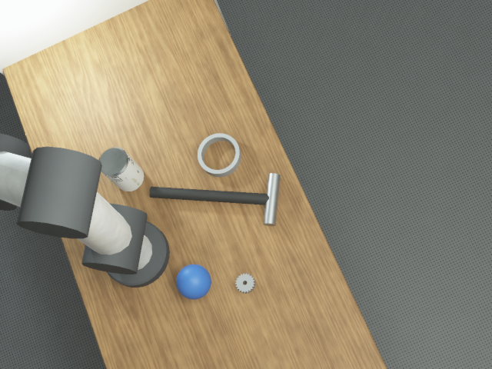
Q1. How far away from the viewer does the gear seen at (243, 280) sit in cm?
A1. Looks like 164 centimetres.

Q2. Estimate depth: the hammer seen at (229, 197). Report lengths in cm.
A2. The camera is 169 centimetres from the hammer seen at (229, 197).

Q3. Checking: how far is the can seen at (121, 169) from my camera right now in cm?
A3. 165 centimetres from the camera.

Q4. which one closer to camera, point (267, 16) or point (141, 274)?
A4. Looks like point (141, 274).

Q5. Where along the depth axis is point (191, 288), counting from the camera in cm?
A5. 160 centimetres.

